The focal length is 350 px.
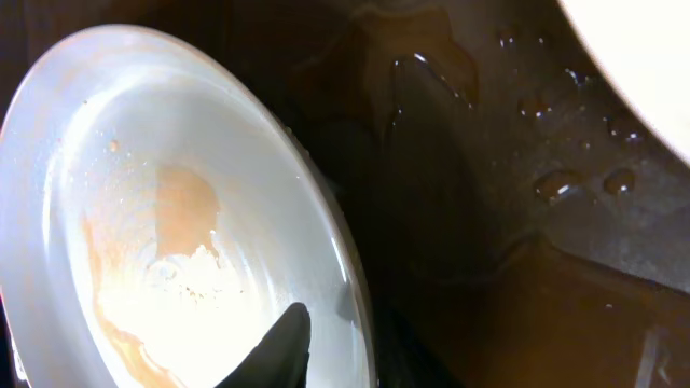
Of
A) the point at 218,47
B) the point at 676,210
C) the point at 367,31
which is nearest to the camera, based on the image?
the point at 676,210

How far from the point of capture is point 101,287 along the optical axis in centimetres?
14.6

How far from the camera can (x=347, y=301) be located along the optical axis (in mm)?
93

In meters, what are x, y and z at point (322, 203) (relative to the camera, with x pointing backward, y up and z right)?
(-0.093, -0.003, -0.005)

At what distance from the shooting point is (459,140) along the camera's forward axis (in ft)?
0.284

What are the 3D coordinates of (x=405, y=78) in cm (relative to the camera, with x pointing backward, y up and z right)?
(-9.1, 3.0, 1.7)

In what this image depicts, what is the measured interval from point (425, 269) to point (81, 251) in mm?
146

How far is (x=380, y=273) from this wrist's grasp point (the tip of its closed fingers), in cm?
1.7

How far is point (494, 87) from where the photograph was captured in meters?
0.082

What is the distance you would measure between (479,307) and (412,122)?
0.050 metres

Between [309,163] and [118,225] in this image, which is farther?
[118,225]

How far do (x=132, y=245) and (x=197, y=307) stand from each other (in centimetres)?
3.8

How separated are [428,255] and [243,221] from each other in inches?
2.17

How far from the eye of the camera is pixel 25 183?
148 millimetres

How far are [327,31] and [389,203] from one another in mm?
52

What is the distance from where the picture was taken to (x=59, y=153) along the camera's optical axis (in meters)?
0.142

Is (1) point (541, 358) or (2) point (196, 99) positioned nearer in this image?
(1) point (541, 358)

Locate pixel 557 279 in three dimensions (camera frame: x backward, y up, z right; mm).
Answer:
(-80, -20, 50)

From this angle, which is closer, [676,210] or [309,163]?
[676,210]

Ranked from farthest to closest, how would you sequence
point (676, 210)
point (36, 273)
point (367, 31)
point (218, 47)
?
point (36, 273) → point (218, 47) → point (367, 31) → point (676, 210)

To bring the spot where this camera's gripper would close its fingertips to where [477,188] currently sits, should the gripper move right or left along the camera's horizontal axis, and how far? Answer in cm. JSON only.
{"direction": "right", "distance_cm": 3.3}

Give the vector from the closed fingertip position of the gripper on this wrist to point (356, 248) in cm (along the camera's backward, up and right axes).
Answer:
(-0.3, 1.9, 0.4)

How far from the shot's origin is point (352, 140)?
3.90 inches

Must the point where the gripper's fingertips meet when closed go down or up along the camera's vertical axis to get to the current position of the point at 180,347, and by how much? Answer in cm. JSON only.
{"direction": "down", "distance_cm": 2.2}

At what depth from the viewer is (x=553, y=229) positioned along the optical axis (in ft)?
0.260

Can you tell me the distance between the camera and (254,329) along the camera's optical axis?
0.110 metres
